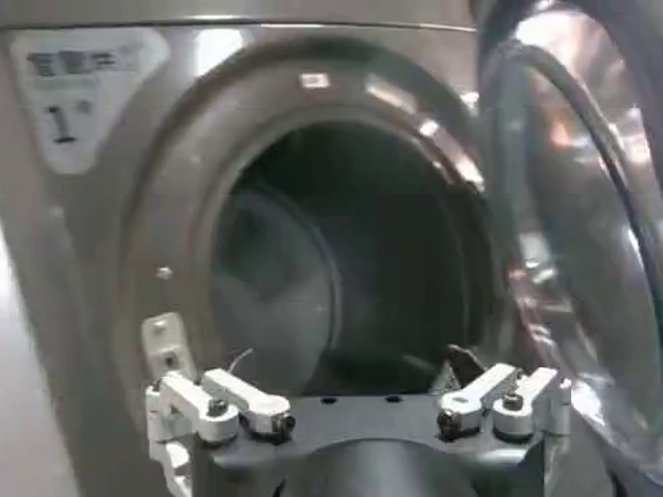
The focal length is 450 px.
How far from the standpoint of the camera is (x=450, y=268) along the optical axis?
61.3cm

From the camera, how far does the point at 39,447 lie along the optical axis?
0.90 meters

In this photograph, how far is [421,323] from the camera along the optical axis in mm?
614

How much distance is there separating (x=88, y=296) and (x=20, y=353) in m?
0.69

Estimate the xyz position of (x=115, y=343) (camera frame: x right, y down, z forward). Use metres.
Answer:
(-0.196, 0.086, 0.403)

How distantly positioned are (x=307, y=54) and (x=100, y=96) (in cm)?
21.3

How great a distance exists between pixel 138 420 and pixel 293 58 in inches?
15.33

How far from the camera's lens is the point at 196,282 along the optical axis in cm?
43.1

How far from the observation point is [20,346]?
92.1cm

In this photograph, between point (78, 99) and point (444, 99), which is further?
point (444, 99)

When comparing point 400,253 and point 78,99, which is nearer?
point 78,99

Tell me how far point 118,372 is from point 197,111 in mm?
256

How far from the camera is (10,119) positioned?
39.0 cm

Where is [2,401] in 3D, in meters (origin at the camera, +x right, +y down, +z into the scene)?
(-0.656, 0.305, 0.881)

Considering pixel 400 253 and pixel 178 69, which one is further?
pixel 400 253

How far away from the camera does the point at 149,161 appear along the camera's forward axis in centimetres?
42.1

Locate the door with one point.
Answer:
(592, 272)

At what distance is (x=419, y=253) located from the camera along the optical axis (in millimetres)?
606
